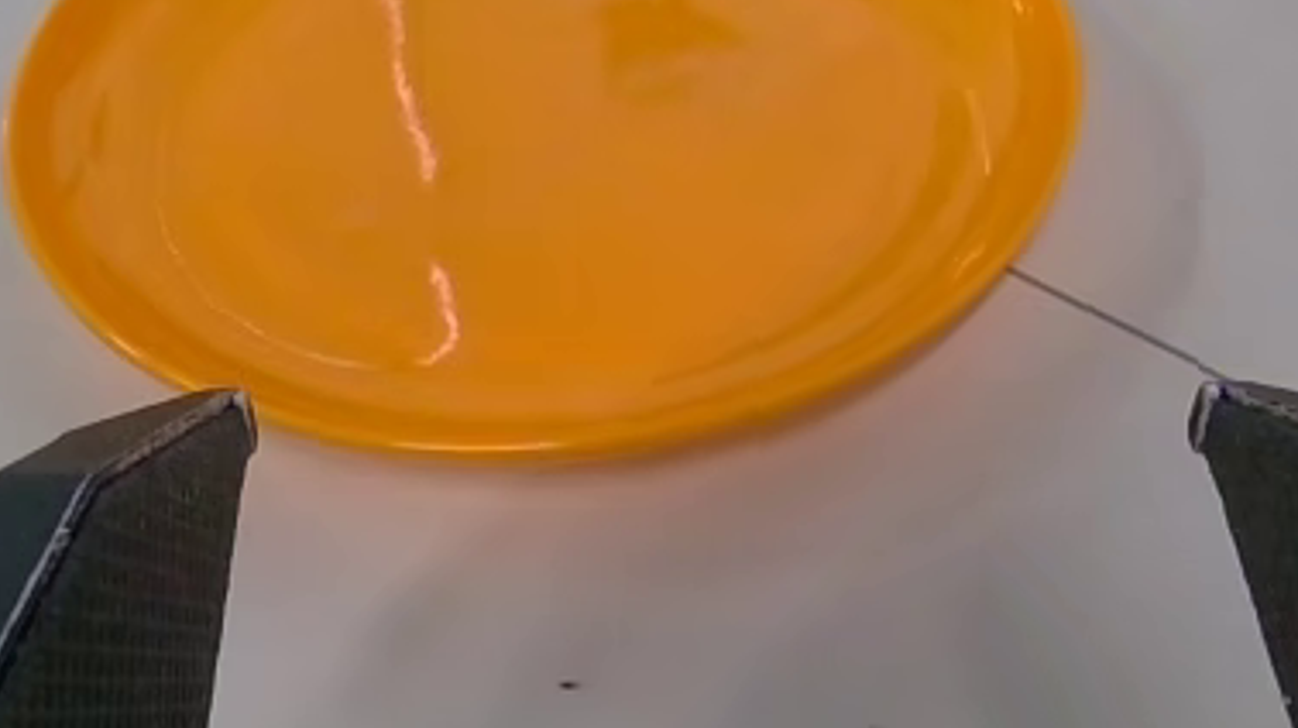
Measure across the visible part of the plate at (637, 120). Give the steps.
True size ≈ 19.7 cm
Opposite edges: (12, 120), (1076, 120)
Size in pixels = 1076 - 12 = 1064 px
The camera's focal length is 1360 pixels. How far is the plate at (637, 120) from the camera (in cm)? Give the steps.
Distance from the camera = focal length * true size / size in pixels = 1360 * 19.7 / 1064 = 25.2 cm
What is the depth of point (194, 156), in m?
0.267
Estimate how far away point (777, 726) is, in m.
0.182
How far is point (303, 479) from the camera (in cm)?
21.6
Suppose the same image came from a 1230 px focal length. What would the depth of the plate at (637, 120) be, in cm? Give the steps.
Distance from the camera = focal length * true size / size in pixels = 1230 * 19.7 / 1064 = 22.8 cm
